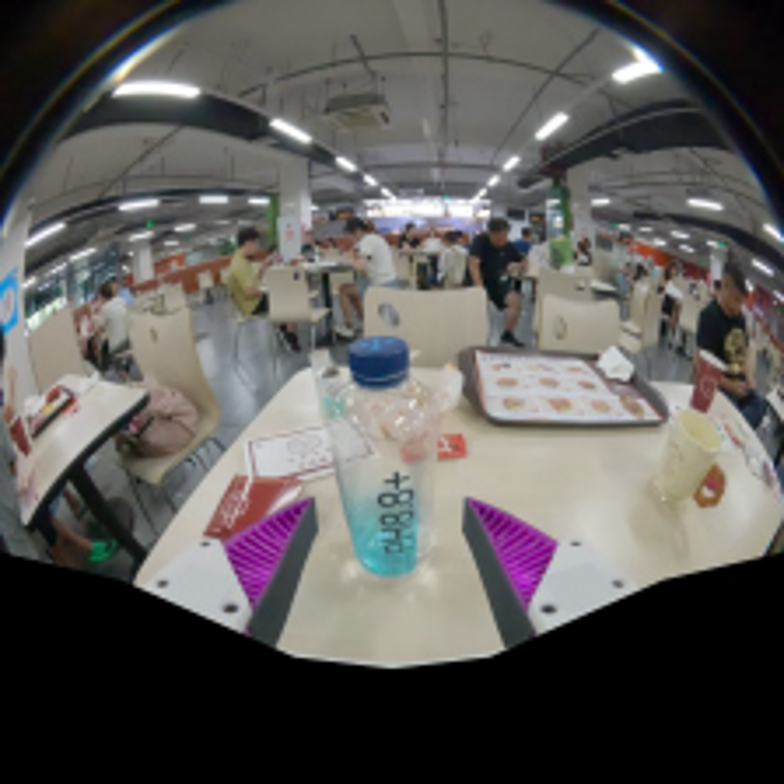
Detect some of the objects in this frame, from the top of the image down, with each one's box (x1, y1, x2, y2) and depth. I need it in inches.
beige chair: [266, 266, 329, 346], 79.3 in
beige chair: [532, 266, 592, 336], 61.0 in
beige chair: [364, 287, 490, 368], 32.0 in
beige chair: [539, 294, 620, 354], 28.8 in
beige chair: [122, 308, 224, 511], 35.5 in
clear plastic water bottle: [329, 336, 438, 578], 6.2 in
brown serving tray: [458, 346, 668, 427], 22.6 in
crumpled white napkin: [598, 346, 634, 382], 21.6 in
pink bag: [130, 388, 200, 458], 31.6 in
small red packet: [438, 434, 466, 462], 15.4 in
red paper packet: [203, 476, 301, 542], 10.3 in

